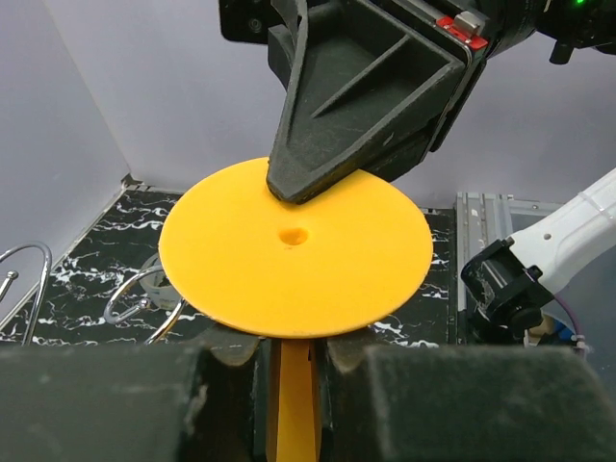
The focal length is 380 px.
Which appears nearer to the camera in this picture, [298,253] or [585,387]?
[585,387]

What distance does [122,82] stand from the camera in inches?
28.48

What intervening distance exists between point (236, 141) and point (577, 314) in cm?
62.9

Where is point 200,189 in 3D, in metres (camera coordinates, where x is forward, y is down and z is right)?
(0.116, -0.014, -0.031)

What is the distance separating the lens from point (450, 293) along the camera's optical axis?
56.1cm

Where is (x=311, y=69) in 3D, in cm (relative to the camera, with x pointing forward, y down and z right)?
(14.3, -6.3, 0.4)

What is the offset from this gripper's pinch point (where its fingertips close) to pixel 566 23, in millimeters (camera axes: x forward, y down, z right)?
(54, -133, 146)

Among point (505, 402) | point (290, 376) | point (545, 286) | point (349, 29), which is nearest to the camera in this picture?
point (505, 402)

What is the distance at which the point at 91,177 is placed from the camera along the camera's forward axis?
80.9 cm

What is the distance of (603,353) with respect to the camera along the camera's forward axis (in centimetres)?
47.1

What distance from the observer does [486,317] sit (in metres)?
0.427

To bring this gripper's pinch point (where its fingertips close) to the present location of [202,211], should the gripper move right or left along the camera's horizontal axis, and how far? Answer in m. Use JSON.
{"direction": "left", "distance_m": 0.027}

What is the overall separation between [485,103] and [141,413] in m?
0.654

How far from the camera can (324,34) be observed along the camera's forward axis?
15.2cm

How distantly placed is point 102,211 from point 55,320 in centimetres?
28.0

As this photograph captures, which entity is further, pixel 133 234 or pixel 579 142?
pixel 133 234

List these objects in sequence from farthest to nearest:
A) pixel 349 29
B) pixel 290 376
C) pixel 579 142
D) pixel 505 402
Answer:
pixel 579 142
pixel 349 29
pixel 290 376
pixel 505 402

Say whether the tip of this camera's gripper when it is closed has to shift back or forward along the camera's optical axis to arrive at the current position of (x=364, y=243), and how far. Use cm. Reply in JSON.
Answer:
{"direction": "back", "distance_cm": 4.7}

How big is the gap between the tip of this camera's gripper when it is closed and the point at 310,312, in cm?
6.3

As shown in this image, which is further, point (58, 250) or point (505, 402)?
point (58, 250)

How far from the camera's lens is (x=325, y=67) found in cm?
14.5

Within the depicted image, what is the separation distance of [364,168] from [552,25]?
0.168 meters

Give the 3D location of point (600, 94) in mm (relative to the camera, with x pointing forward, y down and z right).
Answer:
(522, -194, 419)

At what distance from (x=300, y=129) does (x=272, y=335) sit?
7.3cm

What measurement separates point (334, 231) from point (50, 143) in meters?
0.794

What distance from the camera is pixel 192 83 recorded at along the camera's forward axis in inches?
26.56

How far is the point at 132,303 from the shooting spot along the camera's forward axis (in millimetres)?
623
